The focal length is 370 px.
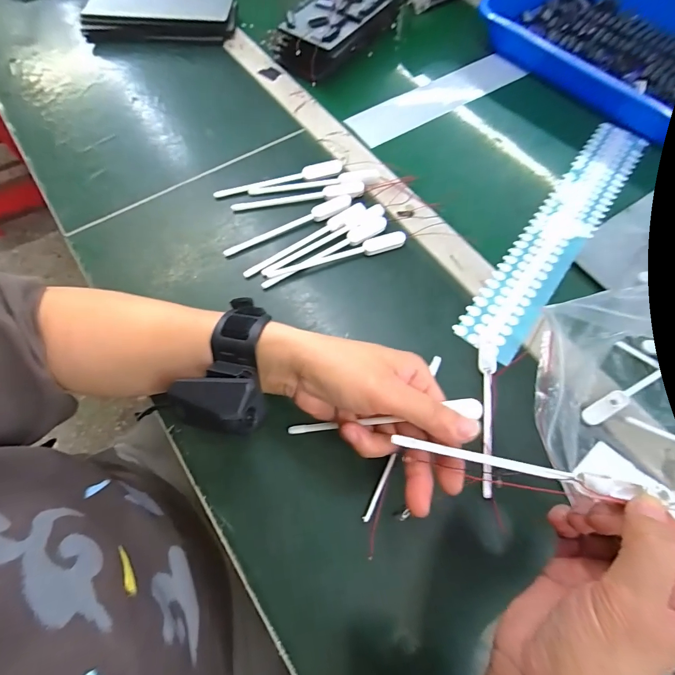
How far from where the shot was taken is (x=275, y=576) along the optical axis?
10.54 inches

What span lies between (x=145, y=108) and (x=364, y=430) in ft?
1.642

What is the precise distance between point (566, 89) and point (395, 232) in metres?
0.337

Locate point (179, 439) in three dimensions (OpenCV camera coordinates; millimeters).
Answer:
(-130, 84, 306)

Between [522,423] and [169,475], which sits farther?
[169,475]

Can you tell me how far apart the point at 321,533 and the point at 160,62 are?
2.054 ft

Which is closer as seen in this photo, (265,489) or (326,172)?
(265,489)

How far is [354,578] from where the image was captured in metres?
0.266

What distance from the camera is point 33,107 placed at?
0.463 m

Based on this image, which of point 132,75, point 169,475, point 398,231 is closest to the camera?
point 398,231

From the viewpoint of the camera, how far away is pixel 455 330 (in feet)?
1.151

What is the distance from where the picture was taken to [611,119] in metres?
0.469

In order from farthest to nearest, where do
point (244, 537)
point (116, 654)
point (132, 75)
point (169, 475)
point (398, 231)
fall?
point (132, 75), point (169, 475), point (398, 231), point (244, 537), point (116, 654)

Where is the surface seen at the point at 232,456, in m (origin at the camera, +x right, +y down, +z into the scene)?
(-0.085, 0.097, 0.303)

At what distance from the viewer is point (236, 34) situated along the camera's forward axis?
52.7 cm

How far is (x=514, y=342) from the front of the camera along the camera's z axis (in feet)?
1.131

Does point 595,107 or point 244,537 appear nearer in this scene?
point 244,537

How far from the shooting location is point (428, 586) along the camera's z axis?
262 mm

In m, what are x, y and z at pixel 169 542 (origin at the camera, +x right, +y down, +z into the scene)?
(-0.150, 0.184, 0.333)

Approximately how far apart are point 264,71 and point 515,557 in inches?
24.16

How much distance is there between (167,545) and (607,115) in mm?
687

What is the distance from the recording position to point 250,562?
272mm

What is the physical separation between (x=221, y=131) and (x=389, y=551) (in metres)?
0.490
